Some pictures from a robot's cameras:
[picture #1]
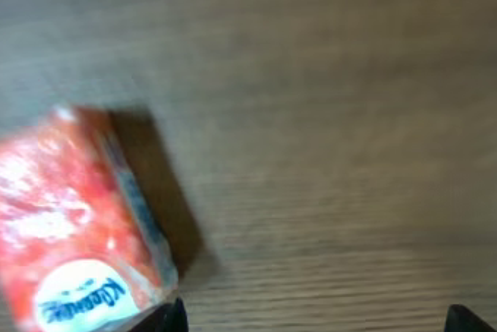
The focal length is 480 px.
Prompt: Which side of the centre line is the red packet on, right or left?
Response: left

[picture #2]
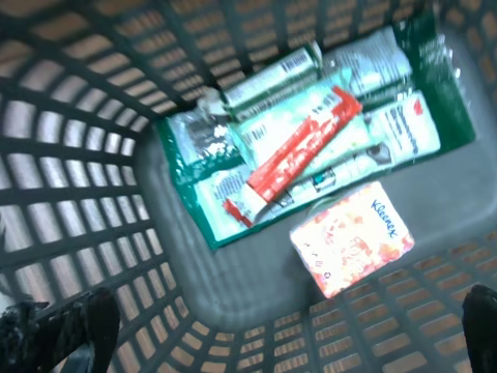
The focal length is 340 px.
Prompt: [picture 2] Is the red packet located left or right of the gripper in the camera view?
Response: right

